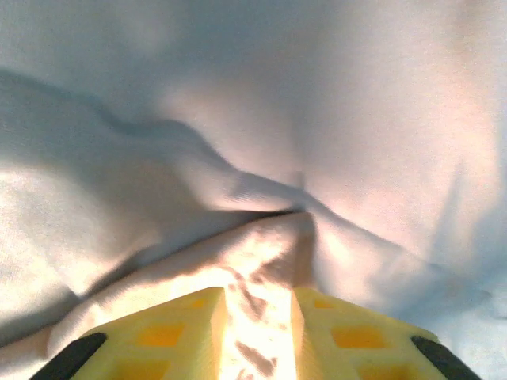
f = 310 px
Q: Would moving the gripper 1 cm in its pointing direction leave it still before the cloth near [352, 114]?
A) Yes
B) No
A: A
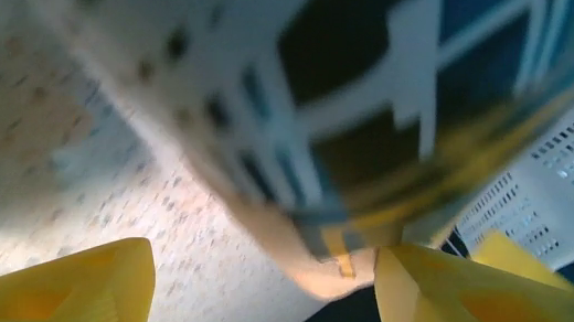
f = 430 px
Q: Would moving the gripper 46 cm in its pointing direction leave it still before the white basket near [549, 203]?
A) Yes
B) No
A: B
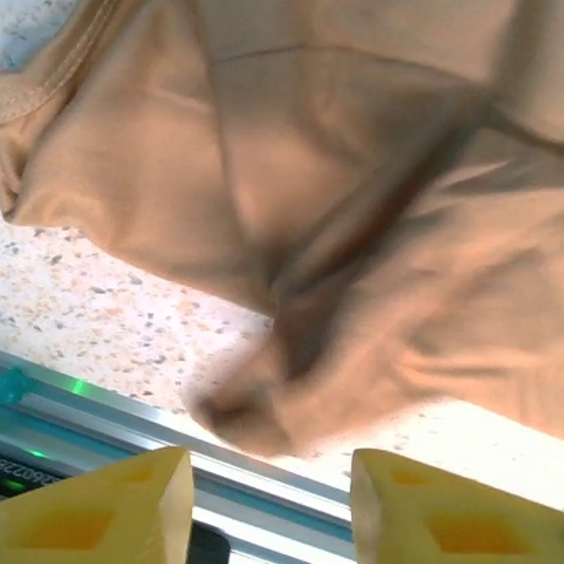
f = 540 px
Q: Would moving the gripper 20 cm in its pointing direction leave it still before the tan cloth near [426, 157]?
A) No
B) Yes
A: A
